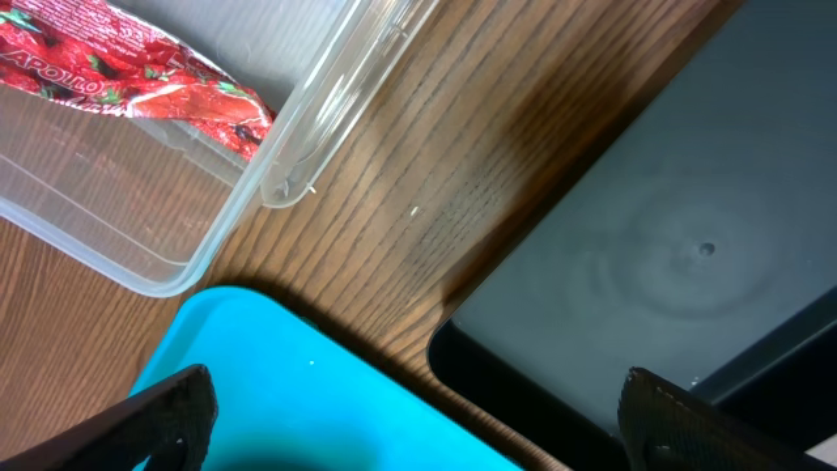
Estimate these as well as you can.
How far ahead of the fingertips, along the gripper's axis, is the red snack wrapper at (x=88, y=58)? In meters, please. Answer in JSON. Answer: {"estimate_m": 0.133}
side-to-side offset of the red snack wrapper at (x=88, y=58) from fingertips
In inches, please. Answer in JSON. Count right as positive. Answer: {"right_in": -5.8}
